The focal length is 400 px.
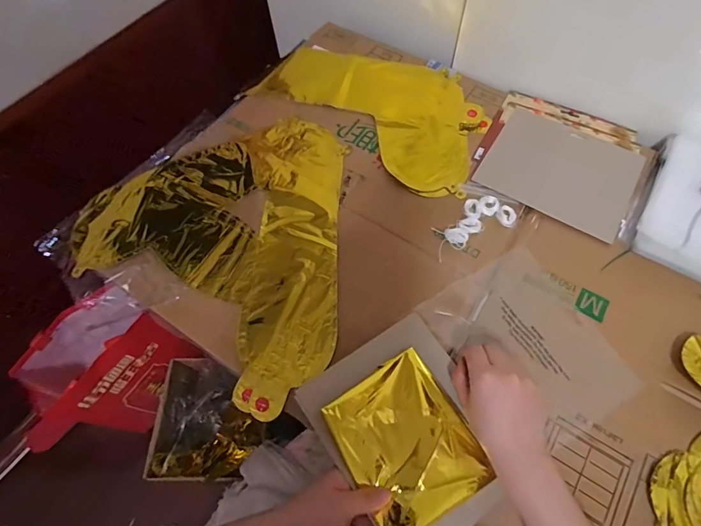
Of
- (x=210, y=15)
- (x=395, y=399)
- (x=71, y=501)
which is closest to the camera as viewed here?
(x=395, y=399)

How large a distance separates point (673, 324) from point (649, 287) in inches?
1.92

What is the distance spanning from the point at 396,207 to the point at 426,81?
251 mm

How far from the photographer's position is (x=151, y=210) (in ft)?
1.82

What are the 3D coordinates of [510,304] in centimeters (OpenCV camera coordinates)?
(19.0, 4.9, 47.0)

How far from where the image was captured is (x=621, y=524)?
377 millimetres

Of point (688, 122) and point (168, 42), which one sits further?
point (168, 42)

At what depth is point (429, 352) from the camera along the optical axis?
0.45 meters

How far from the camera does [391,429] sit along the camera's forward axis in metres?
0.40

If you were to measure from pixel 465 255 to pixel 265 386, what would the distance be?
28.8 centimetres

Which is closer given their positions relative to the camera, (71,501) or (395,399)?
(395,399)

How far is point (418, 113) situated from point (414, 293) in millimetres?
302

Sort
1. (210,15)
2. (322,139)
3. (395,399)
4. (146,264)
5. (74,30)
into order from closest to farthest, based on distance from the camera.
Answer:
(395,399)
(146,264)
(322,139)
(74,30)
(210,15)

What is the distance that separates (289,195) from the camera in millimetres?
557

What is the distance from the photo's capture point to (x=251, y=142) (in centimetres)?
60.4

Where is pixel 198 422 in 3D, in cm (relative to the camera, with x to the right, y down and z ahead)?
(-35.1, 36.8, 91.1)

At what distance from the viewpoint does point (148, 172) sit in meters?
0.59

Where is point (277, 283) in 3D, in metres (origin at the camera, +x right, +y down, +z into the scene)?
(-0.091, 0.025, 0.497)

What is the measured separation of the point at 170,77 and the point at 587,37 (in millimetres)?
791

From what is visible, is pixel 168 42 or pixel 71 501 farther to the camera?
pixel 71 501

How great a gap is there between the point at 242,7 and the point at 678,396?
40.77 inches

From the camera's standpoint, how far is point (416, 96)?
2.065 feet

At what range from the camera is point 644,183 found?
0.55m
